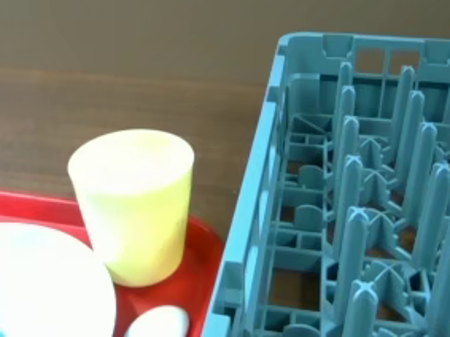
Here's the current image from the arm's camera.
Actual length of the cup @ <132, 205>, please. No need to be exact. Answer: Looks like 10 cm.
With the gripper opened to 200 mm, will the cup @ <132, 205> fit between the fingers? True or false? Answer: true
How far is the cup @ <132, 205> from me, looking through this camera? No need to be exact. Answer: It's roughly 30 cm from the lens.
